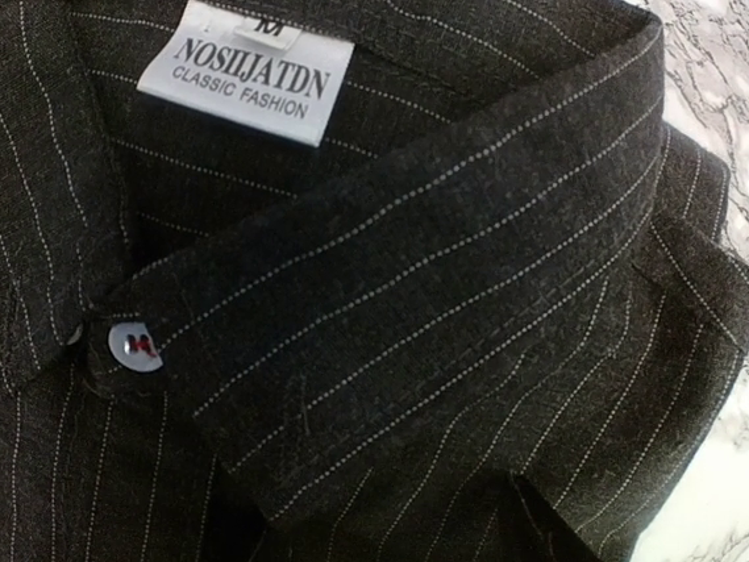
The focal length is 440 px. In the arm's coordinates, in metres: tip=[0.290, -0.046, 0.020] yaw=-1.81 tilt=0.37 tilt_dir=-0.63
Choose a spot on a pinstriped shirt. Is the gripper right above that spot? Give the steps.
Pinstriped shirt: pixel (452, 332)
Spot straight below the gripper: (400, 492)
Offset right in the picture ≈ 0.007 m
Offset up in the picture ≈ 0.044 m
Picture right, in the arm's axes = (cos(yaw), sin(yaw)) = (cos(-1.81), sin(-1.81)) = (-0.237, -0.972)
Picture up, in the arm's axes = (-sin(yaw), cos(yaw)) = (0.972, -0.237)
Move = offset right × picture right + offset up × picture up = 0.007 × (-0.237, -0.972) + 0.044 × (0.972, -0.237) = (0.041, -0.017) m
New position = tip + move = (0.290, -0.046) + (0.041, -0.017) = (0.331, -0.063) m
Distance to move = √(0.041² + (-0.017)²) = 0.044 m
Lined up (within 0.02 m)? 0.044 ≥ 0.02, so no
